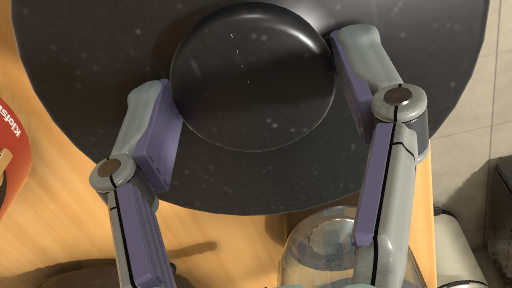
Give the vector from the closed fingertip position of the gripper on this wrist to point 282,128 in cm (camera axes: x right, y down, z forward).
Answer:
(0.9, 0.8, 1.0)

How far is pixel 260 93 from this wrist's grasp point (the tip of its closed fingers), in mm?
3

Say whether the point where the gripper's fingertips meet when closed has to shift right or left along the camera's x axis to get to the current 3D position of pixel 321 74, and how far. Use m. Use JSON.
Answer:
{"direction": "right", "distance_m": 0.019}

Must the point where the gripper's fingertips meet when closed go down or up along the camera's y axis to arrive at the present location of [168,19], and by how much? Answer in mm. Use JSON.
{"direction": "up", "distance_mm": 23}

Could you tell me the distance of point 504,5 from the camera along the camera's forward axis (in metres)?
1.266

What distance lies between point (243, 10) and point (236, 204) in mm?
89

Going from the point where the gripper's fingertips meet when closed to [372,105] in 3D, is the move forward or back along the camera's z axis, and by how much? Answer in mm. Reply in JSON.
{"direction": "back", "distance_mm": 30}

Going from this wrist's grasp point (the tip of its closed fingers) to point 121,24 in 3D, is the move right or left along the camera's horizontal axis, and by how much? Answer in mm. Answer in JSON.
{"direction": "left", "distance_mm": 39}

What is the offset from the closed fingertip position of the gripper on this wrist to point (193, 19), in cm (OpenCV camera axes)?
(-1.7, -2.3, -0.3)

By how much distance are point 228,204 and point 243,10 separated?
8.9 centimetres

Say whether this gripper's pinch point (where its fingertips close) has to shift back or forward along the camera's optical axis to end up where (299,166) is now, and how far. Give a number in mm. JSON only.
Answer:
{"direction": "forward", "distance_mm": 39}

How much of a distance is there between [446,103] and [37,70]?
13.5cm

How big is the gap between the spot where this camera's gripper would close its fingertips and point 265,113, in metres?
0.008

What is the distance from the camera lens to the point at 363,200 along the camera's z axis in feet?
0.264

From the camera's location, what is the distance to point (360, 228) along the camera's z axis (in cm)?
7.6

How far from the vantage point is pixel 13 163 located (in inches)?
13.30

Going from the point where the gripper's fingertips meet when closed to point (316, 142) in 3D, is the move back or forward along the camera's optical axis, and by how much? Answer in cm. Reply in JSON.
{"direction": "forward", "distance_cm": 3.1}

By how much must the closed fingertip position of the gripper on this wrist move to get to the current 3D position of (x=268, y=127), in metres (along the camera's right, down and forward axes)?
(0.005, 0.008, 0.009)

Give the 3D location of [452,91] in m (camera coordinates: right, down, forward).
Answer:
(0.066, -0.018, 0.148)

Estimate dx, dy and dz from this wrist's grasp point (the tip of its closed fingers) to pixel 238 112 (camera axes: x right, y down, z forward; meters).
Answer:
(-0.005, 0.004, 0.005)
